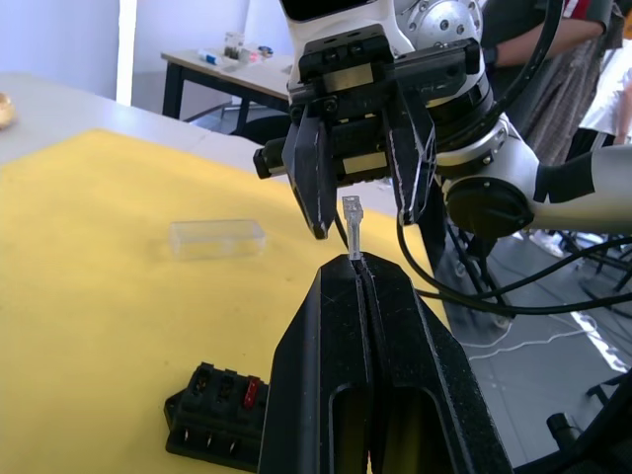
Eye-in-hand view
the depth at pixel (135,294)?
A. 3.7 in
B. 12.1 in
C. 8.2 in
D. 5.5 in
B.
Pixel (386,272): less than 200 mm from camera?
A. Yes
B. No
A.
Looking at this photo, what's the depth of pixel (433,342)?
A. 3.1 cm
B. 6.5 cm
B.
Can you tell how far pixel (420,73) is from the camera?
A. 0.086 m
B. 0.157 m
B.
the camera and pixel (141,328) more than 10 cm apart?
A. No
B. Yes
B.
